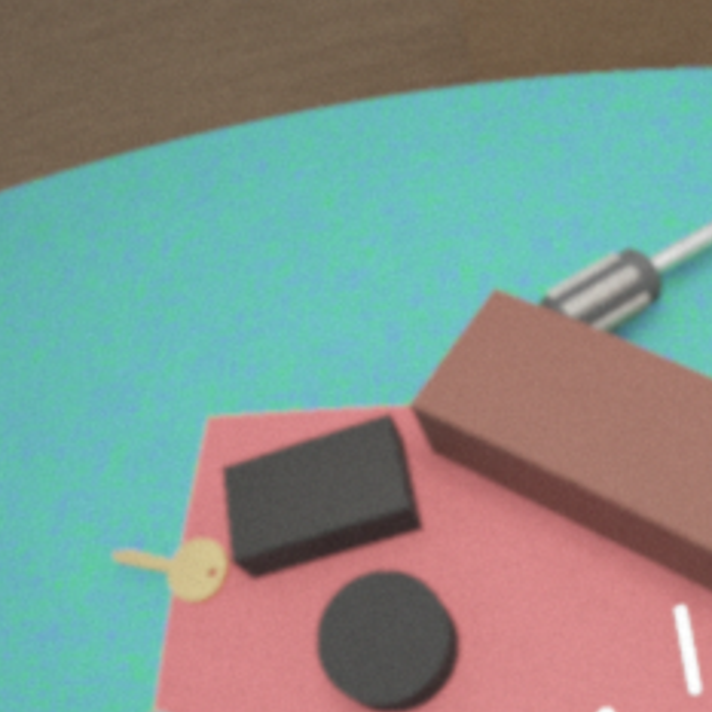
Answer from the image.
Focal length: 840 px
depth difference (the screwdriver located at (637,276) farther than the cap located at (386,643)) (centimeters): 4.8
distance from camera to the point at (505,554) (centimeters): 29.3
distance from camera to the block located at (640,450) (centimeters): 25.9
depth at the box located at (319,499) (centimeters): 30.5
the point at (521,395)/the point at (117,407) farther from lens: point at (117,407)
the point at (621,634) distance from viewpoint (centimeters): 26.3
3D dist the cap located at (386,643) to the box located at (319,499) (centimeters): 6.1
